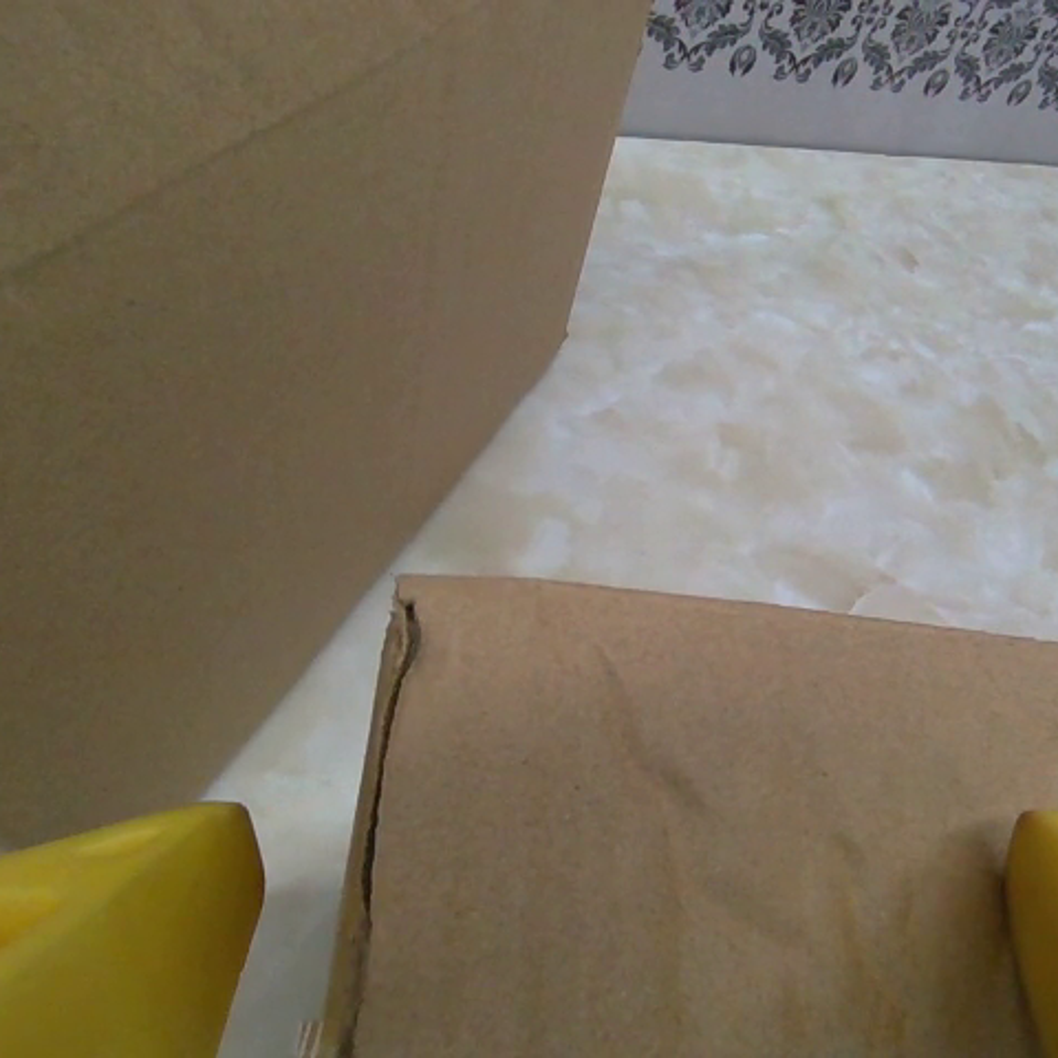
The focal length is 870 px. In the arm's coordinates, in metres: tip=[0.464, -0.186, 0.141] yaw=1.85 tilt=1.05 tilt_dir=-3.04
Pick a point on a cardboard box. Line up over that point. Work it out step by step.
Cardboard box: at (179, 413)
Spot straight below the gripper: (629, 852)
Gap right in the picture ≈ -0.062 m
Gap up in the picture ≈ 0.057 m
Picture right, in the arm's axes = (cos(yaw), sin(yaw)) = (cos(1.85), sin(1.85)) = (-0.276, 0.961)
Picture up, in the arm's axes = (-sin(yaw), cos(yaw)) = (-0.961, -0.276)
Move = gap right * picture right + gap up * picture up = -0.062 * (-0.276, 0.961) + 0.057 * (-0.961, -0.276) = (-0.038, -0.075) m
Target = tip + move = (0.464, -0.186) + (-0.038, -0.075) = (0.426, -0.261) m
Length of the move = sqrt((-0.038)^2 + (-0.075)^2) = 0.084 m
Lined up already (within 0.02 m)? 0.084 >= 0.02, so no
